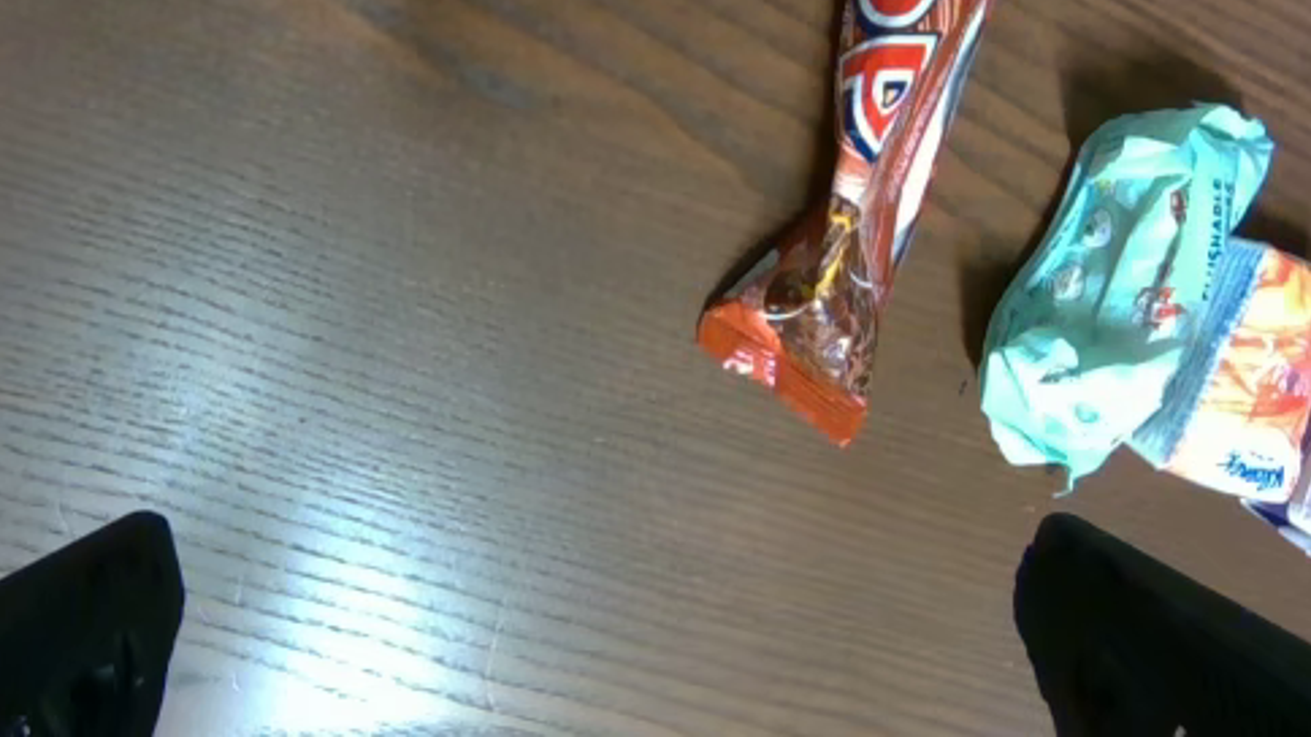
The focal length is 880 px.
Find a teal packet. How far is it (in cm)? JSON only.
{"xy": [1106, 302], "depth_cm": 24.2}
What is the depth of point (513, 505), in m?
0.260
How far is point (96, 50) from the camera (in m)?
0.216
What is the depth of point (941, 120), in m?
0.239
